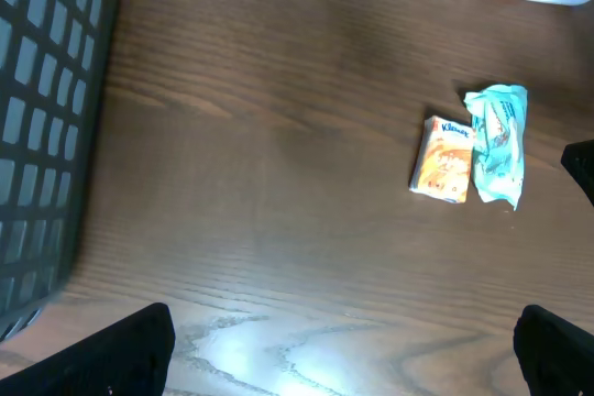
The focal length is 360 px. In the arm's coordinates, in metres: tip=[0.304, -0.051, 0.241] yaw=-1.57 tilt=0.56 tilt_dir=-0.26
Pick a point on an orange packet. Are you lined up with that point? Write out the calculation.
Orange packet: pixel (442, 169)
Spot straight below the gripper: (300, 255)
Gap right in the picture ≈ 0.128 m
Gap up in the picture ≈ 0.081 m
Picture right, in the arm's axes = (cos(yaw), sin(yaw)) = (cos(-1.57), sin(-1.57)) = (0.001, -1.000)
Picture up, in the arm's axes = (-sin(yaw), cos(yaw)) = (1.000, 0.001)
Move = gap right × picture right + gap up × picture up = 0.128 × (0.001, -1.000) + 0.081 × (1.000, 0.001) = (0.081, -0.128) m
Goal = tip + move = (0.304, -0.051) + (0.081, -0.128) = (0.385, -0.179) m
Length of the move = √(0.081² + (-0.128)²) = 0.151 m
Lined up (within 0.02 m)? 0.151 ≥ 0.02, so no
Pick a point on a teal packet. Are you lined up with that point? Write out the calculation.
Teal packet: pixel (496, 105)
Spot straight below the gripper: (300, 255)
Gap right in the picture ≈ 0.179 m
Gap up in the picture ≈ 0.144 m
Picture right, in the arm's axes = (cos(yaw), sin(yaw)) = (cos(-1.57), sin(-1.57)) = (0.001, -1.000)
Picture up, in the arm's axes = (-sin(yaw), cos(yaw)) = (1.000, 0.001)
Move = gap right × picture right + gap up × picture up = 0.179 × (0.001, -1.000) + 0.144 × (1.000, 0.001) = (0.144, -0.179) m
Goal = tip + move = (0.304, -0.051) + (0.144, -0.179) = (0.448, -0.230) m
Length of the move = √(0.144² + (-0.179)²) = 0.230 m
Lined up (within 0.02 m)? 0.230 ≥ 0.02, so no
